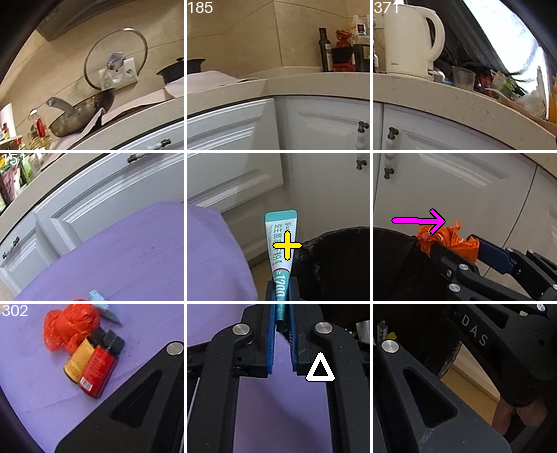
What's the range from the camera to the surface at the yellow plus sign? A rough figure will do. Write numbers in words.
thirteen centimetres
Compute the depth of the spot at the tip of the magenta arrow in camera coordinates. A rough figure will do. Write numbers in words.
thirty-six centimetres
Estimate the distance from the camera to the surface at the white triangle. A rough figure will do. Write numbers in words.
six centimetres
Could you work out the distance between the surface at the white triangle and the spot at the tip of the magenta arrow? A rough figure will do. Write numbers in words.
forty-six centimetres
